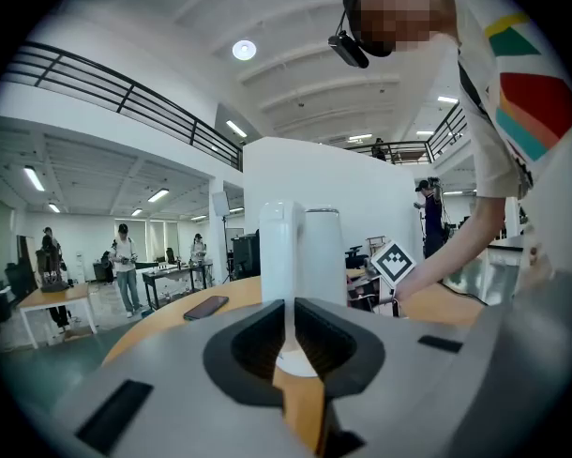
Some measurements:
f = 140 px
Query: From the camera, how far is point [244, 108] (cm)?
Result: 377.8 cm
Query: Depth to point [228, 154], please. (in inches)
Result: 130.1 in
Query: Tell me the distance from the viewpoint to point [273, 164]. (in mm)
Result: 3274 mm
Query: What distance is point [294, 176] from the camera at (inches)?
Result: 122.0 in
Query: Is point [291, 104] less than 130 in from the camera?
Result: No
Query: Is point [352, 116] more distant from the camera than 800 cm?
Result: No
